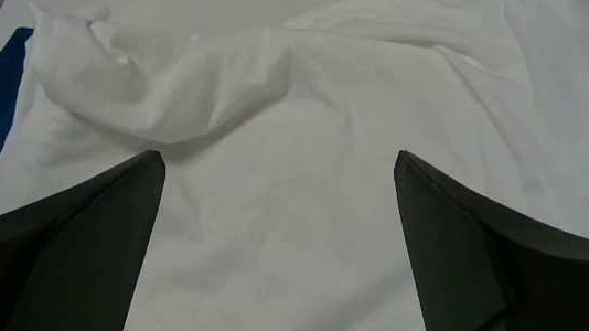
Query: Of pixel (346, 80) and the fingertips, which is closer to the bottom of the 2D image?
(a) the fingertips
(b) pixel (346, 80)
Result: (a)
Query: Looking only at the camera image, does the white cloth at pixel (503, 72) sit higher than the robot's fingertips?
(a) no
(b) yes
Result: (b)
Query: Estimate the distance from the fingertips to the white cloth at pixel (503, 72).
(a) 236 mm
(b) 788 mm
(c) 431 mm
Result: (a)
